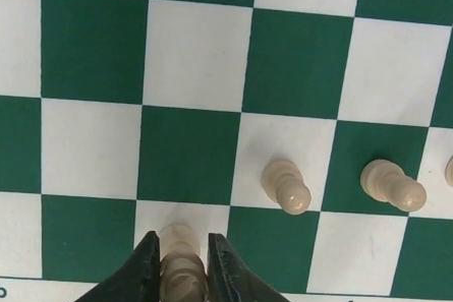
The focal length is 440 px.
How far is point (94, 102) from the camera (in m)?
0.163
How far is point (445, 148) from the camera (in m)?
0.173
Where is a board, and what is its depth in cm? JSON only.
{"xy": [50, 93], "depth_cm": 16.1}
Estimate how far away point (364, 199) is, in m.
0.177
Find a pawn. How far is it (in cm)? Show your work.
Pixel: (395, 189)
Edges: (386, 201), (401, 171)
Apparent span = sqrt((401 - 386)**2 + (201 - 171)**2) = 34 px
Real span ~ 1.2 cm
Depth = focal length * real span / apparent span = 440 * 1.2 / 34 = 15.5 cm
